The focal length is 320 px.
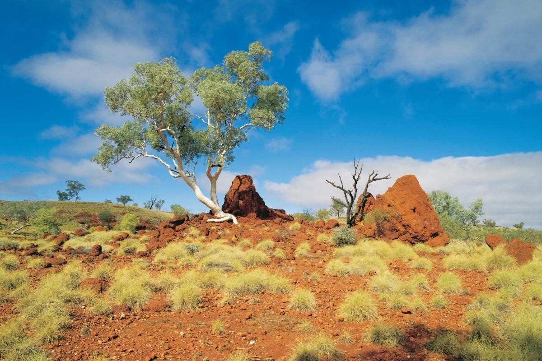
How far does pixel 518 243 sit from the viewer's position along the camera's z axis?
12242 millimetres

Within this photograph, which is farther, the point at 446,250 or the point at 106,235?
the point at 106,235

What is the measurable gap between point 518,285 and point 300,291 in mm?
6436

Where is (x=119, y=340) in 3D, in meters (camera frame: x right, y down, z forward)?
(-2.97, 3.13, 6.21)

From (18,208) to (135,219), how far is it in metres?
21.9

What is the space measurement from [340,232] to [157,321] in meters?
11.8

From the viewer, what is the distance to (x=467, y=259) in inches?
475

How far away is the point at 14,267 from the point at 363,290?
42.9 ft

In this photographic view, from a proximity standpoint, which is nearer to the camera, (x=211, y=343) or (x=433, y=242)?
(x=211, y=343)

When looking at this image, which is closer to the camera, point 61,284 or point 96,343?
point 96,343

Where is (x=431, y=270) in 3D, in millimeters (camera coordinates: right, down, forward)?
(5876, 3323, 11602)

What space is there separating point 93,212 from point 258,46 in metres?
42.5

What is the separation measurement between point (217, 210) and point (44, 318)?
17.6m

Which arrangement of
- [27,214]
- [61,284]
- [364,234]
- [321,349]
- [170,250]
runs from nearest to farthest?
[321,349], [61,284], [170,250], [364,234], [27,214]

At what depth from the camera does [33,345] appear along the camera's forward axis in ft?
18.9

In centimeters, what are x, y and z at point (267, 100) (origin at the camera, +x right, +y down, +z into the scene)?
(-28, -658, 2594)

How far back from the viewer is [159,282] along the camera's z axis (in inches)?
378

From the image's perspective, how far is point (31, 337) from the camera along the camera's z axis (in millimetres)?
6039

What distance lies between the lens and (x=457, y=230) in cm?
2244

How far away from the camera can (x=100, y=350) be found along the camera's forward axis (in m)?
5.79

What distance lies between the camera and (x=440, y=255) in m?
14.8

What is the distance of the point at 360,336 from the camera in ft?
19.8

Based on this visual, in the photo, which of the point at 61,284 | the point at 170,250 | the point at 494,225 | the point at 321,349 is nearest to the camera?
the point at 321,349
